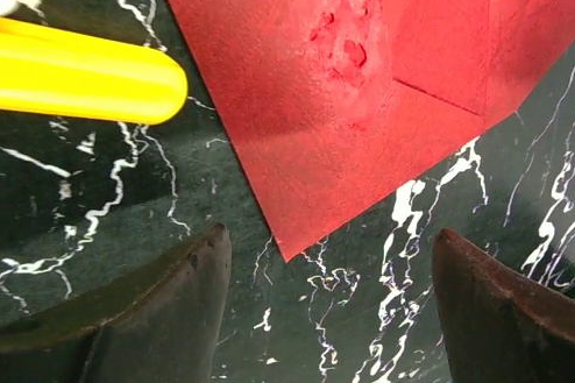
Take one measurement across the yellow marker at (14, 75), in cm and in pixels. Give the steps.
Real size ≈ 1.8 cm
Edges: (9, 110), (23, 22)
Size in the image = √((23 - 9)² + (110 - 22)²) = 89 px
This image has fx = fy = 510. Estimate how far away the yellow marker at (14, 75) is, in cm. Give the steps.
Distance from the camera = focal length × real size / size in the image = 510 × 1.8 / 89 = 10.3 cm
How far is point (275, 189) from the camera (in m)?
0.183
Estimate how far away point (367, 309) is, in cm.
27.4
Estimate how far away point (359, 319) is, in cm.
27.5
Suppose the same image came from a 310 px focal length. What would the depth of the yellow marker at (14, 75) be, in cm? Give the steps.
Distance from the camera = focal length × real size / size in the image = 310 × 1.8 / 89 = 6.3 cm
